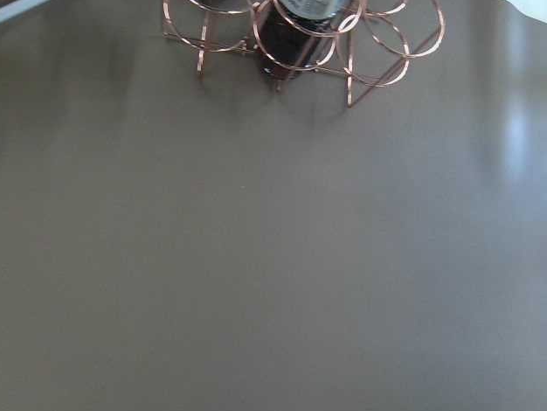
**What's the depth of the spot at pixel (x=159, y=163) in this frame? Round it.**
That's 41 centimeters.

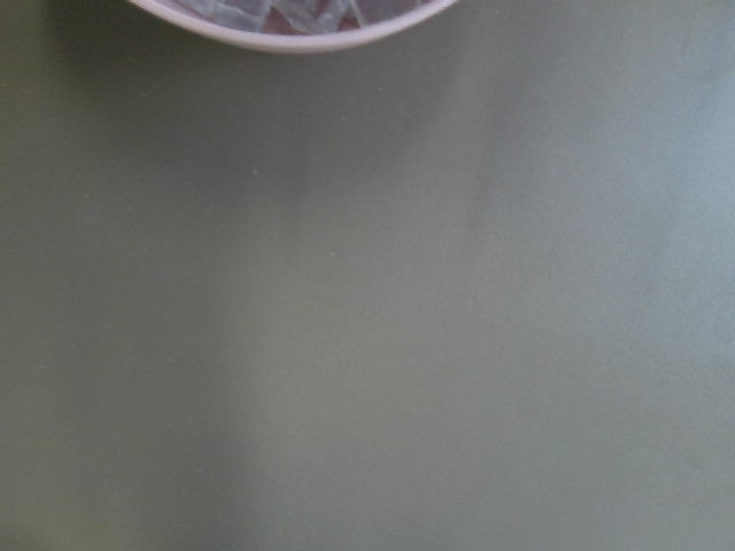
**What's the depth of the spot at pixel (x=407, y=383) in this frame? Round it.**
That's 29 centimeters.

